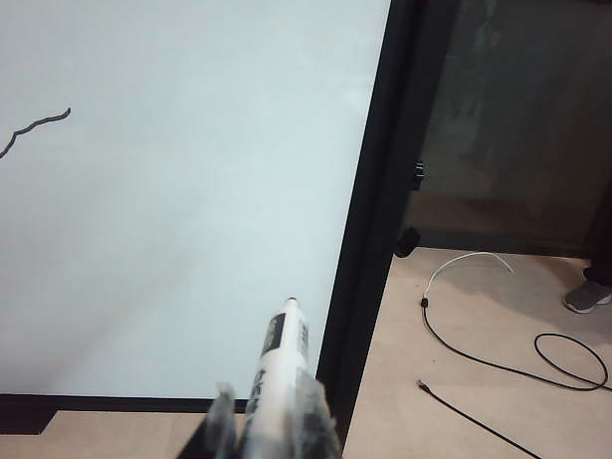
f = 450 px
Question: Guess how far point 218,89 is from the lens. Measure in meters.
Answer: 0.280 m

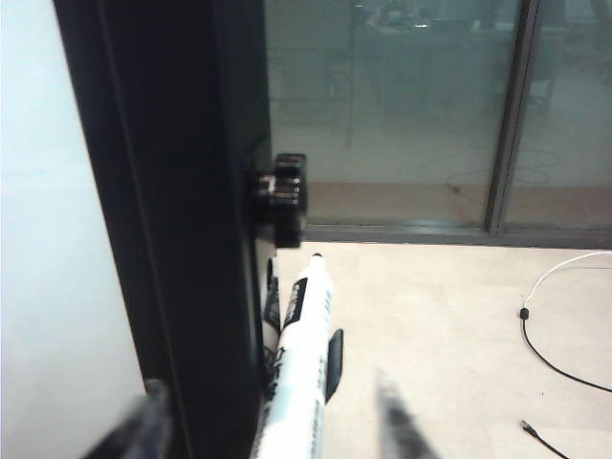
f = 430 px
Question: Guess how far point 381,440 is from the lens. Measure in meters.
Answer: 1.034 m

